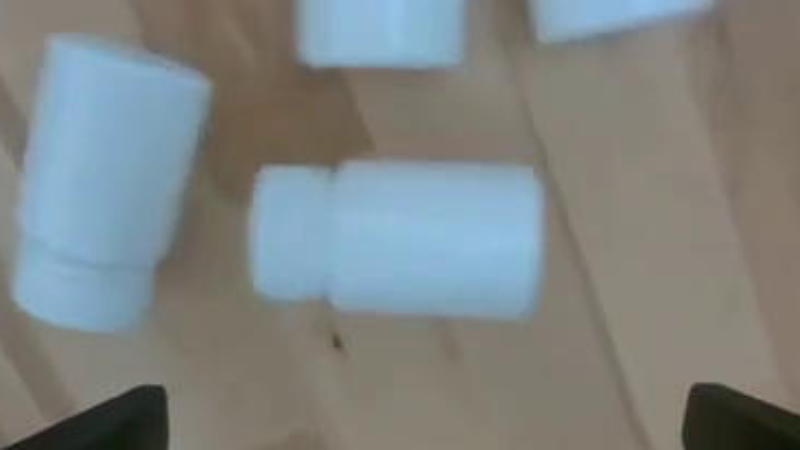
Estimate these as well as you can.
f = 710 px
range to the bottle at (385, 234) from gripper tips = 7.1 cm.
